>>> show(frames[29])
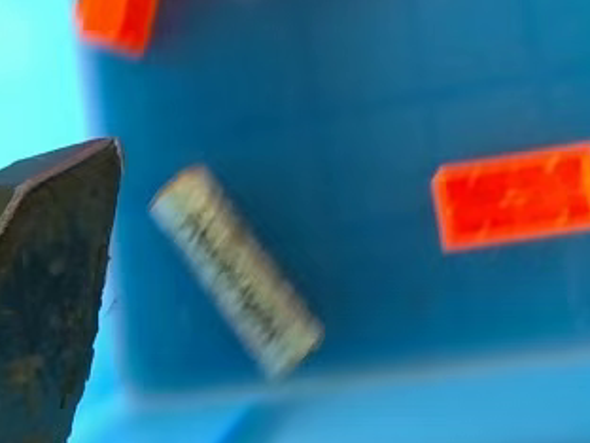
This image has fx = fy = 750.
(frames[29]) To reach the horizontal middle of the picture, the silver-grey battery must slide right.
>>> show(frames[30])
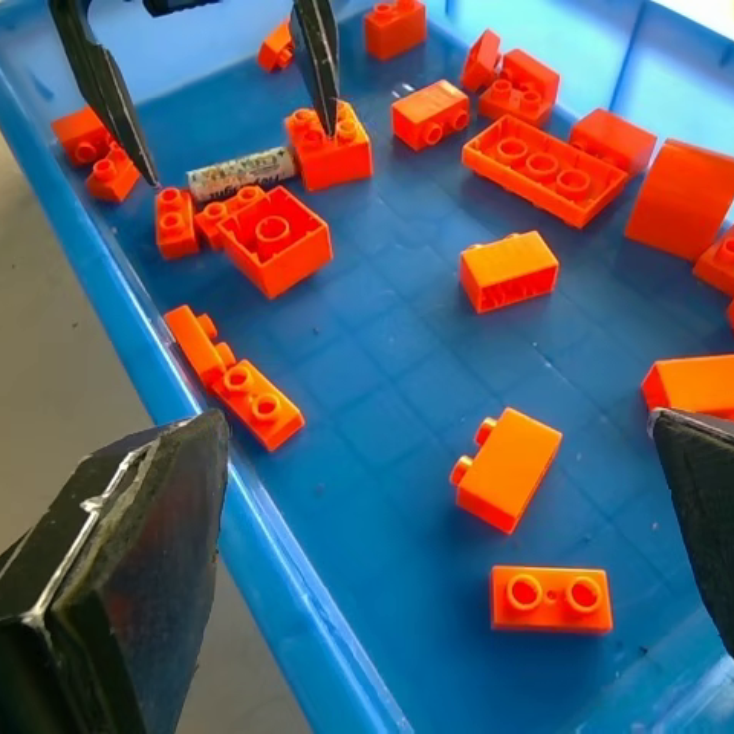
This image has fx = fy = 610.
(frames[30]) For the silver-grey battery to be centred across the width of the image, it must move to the right.
